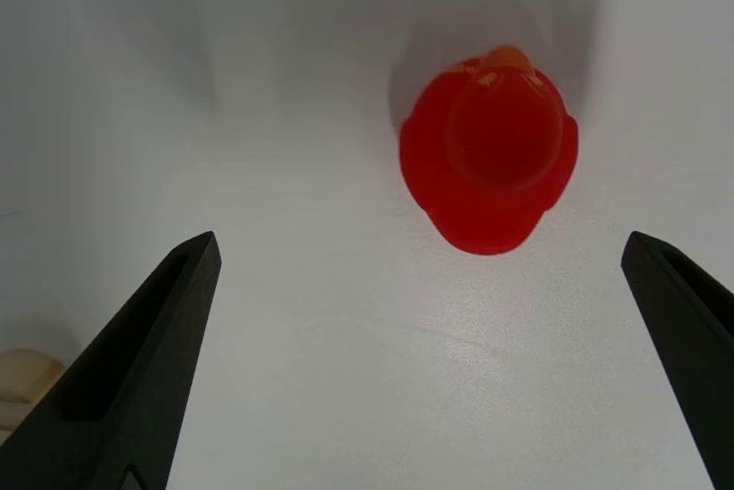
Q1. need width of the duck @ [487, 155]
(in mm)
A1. About 46 mm

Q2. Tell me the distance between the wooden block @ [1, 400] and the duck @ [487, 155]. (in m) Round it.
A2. About 0.17 m

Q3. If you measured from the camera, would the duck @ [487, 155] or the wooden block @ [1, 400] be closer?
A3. The duck

